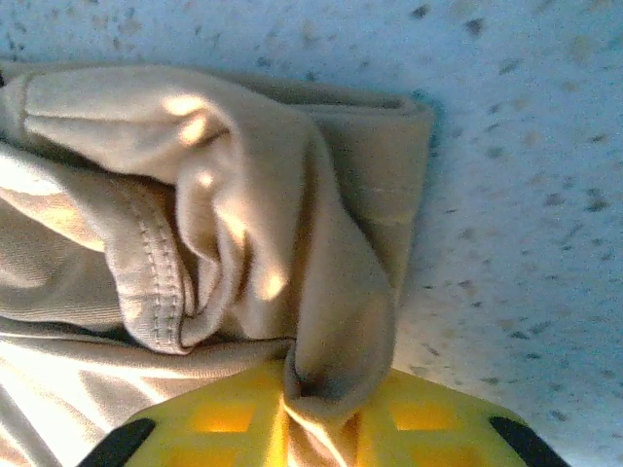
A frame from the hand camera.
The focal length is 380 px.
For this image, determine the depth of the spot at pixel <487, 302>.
7.1 cm
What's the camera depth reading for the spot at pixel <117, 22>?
8.2 cm
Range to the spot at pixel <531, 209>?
6.1 cm
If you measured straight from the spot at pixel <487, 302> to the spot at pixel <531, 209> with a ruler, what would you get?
2.0 cm
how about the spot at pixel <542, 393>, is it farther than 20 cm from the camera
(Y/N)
N
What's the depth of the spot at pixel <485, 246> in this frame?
6.7 cm
